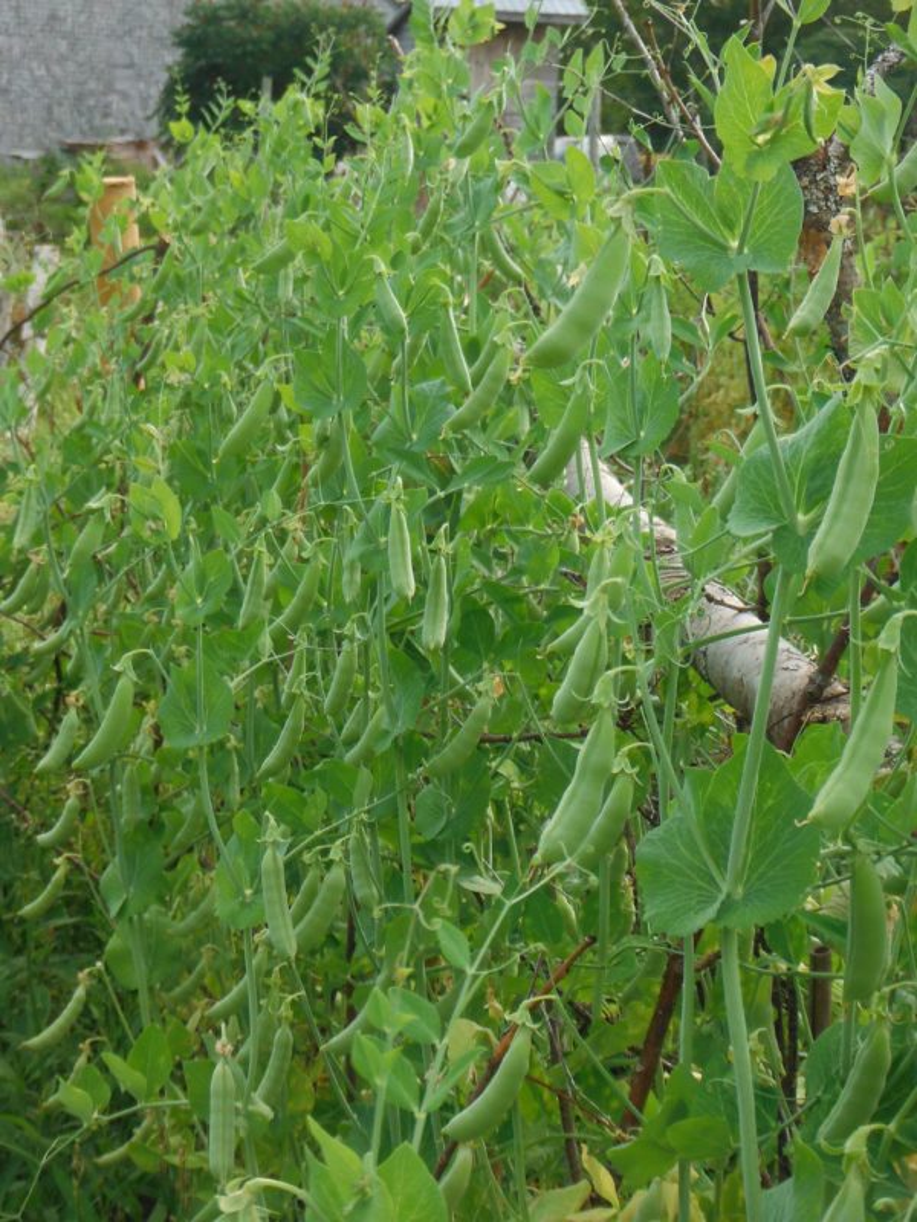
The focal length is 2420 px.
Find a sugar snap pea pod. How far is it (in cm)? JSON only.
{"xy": [847, 500], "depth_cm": 98.4}
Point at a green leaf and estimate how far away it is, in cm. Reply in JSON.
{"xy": [187, 711], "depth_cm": 143.5}
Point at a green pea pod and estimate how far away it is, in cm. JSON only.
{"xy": [859, 753], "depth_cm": 99.5}
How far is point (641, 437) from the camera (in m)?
1.260
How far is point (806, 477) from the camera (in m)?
1.052
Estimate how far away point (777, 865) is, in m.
1.057
